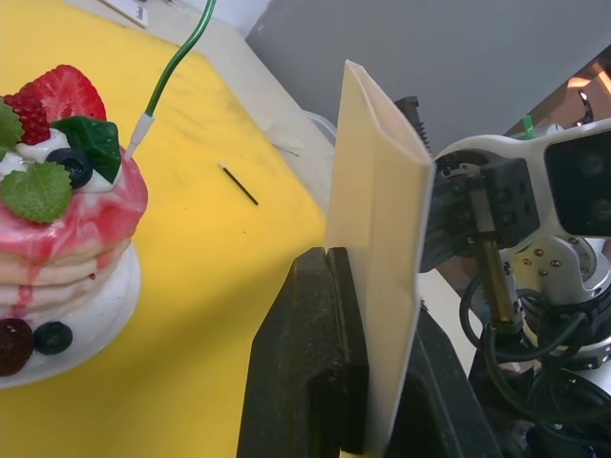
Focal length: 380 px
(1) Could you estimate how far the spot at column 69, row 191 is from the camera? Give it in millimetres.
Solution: Looks like 128 millimetres.
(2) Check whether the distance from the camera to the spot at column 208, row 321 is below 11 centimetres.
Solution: No
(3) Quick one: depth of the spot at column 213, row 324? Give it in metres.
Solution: Its depth is about 0.235 metres.
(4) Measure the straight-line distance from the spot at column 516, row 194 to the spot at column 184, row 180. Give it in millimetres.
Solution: Somewhere around 245 millimetres.
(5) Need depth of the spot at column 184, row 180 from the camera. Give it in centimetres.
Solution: Somewhere near 31.2 centimetres.
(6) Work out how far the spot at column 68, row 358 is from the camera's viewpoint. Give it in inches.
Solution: Approximately 6.2 inches.
